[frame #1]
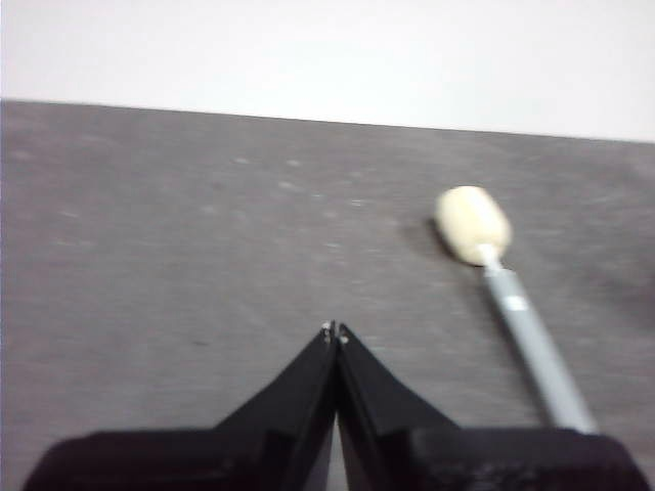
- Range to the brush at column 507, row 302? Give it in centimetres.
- The depth is 36.1 cm.
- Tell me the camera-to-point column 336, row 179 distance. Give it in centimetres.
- 56.3 cm from the camera.
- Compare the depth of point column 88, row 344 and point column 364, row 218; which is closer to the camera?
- Point column 88, row 344, by the look of it.
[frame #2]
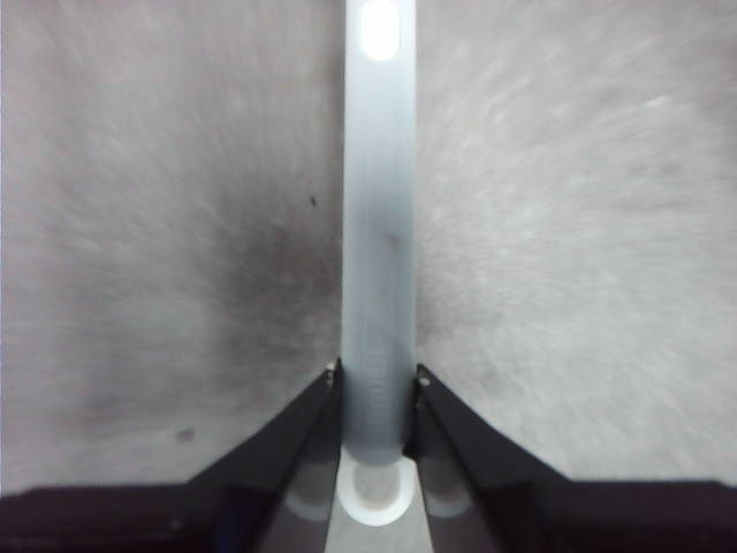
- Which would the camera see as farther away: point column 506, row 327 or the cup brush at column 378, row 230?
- That's point column 506, row 327.
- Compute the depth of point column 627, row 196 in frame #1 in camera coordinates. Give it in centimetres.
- Looks like 64.5 cm.
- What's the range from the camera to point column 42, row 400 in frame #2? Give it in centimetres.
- It's 21.5 cm away.
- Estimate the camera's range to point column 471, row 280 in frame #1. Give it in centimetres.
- Around 40.7 cm.
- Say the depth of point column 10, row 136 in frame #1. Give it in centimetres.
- About 54.3 cm.
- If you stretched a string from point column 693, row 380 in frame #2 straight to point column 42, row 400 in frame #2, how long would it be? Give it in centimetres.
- My estimate is 31.1 cm.
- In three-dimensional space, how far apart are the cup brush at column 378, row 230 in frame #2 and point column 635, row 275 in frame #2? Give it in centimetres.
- 22.7 cm or so.
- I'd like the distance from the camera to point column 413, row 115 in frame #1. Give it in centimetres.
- It's 78.5 cm away.
